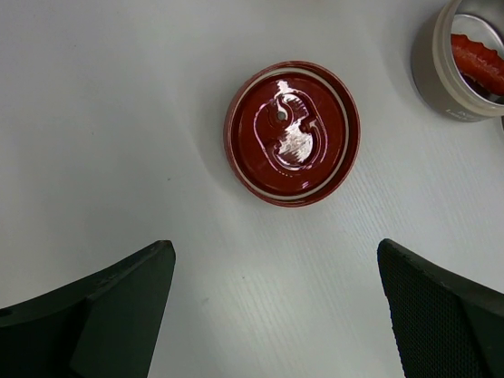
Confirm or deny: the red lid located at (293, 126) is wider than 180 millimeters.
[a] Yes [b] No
[b]
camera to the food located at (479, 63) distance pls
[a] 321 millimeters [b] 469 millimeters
[a]
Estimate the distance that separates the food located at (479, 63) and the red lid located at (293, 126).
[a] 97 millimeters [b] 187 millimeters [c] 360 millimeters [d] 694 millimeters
[b]
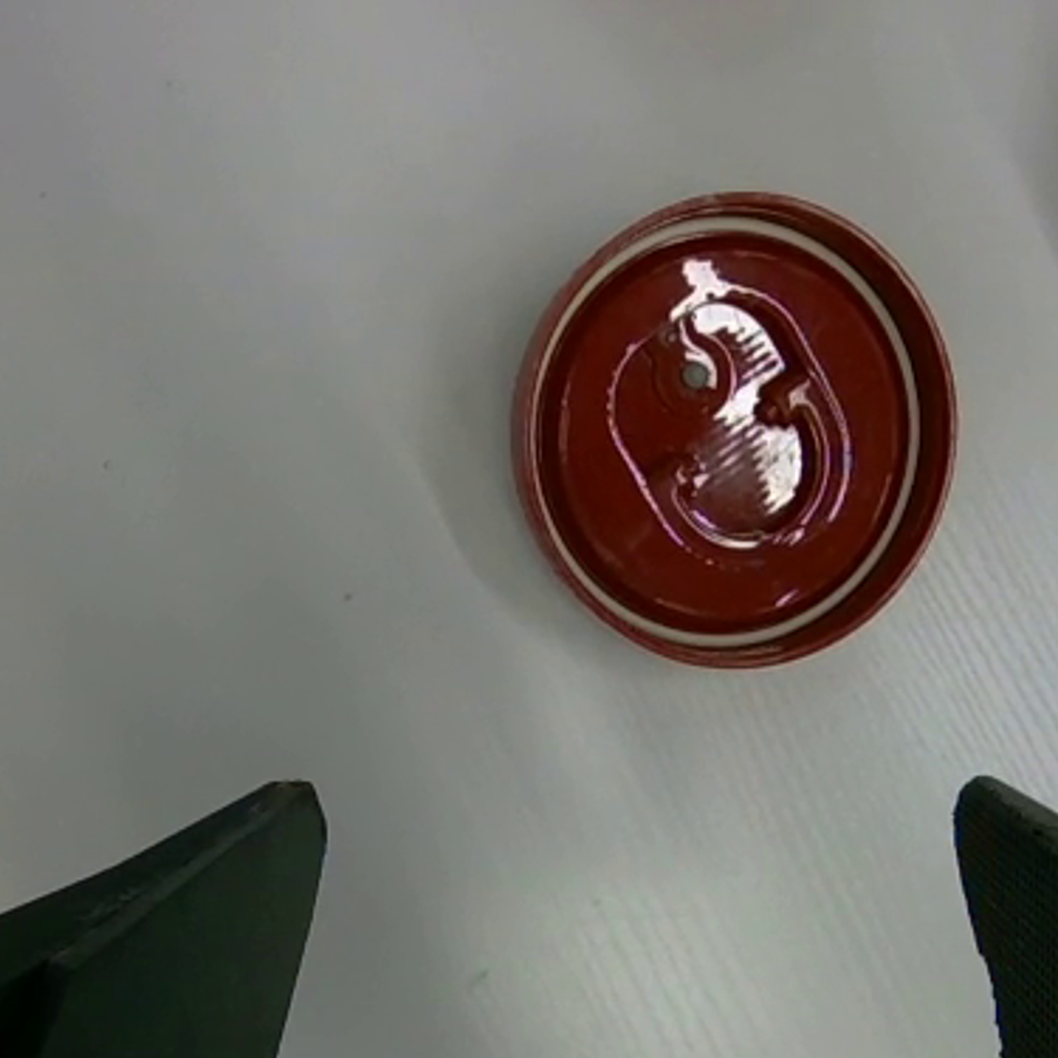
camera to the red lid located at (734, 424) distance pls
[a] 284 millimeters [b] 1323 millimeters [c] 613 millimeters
[a]
